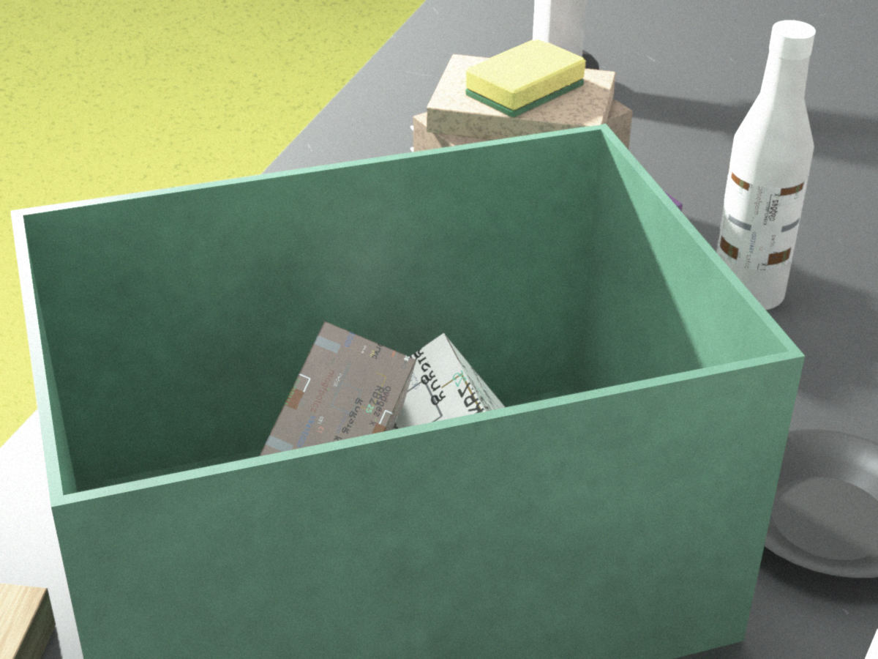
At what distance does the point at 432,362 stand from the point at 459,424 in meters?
0.230

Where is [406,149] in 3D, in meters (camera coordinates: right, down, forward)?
(-0.031, -0.172, 1.326)

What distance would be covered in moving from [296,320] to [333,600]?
0.844 ft

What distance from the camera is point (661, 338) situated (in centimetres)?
87.0

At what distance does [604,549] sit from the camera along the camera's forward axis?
75.4cm

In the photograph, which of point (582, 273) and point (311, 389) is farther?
point (582, 273)

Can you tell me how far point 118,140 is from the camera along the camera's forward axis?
10.253ft

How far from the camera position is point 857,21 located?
157.3cm

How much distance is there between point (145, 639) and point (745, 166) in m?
0.596

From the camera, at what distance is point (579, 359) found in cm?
102.0

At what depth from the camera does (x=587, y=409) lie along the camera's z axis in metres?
0.688

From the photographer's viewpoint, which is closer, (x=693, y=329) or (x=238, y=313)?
(x=693, y=329)

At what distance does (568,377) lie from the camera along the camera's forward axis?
1027mm

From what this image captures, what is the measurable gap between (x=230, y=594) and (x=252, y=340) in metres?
0.264

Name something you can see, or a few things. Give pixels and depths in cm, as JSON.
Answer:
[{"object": "plate", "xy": [827, 504], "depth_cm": 93.6}, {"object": "bottle", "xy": [770, 171], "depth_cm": 104.4}]

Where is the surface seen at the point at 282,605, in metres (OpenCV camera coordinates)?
(-0.079, 0.140, 0.702)

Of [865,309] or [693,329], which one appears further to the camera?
[865,309]

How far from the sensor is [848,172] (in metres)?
1.301
